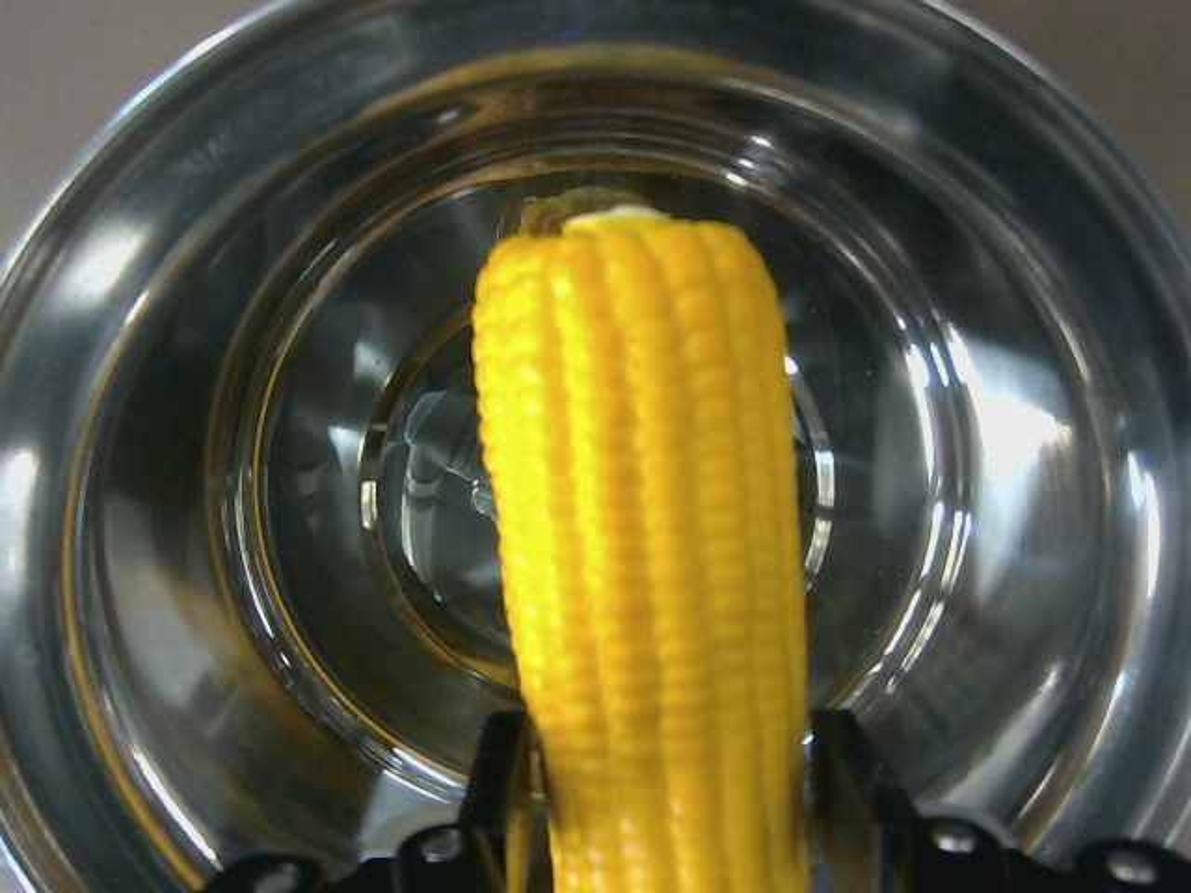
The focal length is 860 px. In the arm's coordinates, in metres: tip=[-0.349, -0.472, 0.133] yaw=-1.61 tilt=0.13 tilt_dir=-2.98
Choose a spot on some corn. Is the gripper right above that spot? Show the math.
Corn: at (629, 333)
Going straight down, the gripper lands at: (667, 758)
Offset right in the image ≈ -0.008 m
Offset up in the image ≈ 0.080 m
Image right, in the arm's axes = (cos(yaw), sin(yaw)) = (cos(-1.61), sin(-1.61)) = (-0.039, -0.999)
Image up, in the arm's axes = (-sin(yaw), cos(yaw)) = (0.999, -0.039)
Move = offset right · image right + offset up · image up = -0.008 · (-0.039, -0.999) + 0.080 · (0.999, -0.039) = (0.080, 0.005) m
Goal = tip + move = (-0.349, -0.472) + (0.080, 0.005) = (-0.269, -0.467) m
Distance to move = √(0.080² + 0.005²) = 0.080 m
Lined up (within 0.02 m)? 0.080 ≥ 0.02, so no
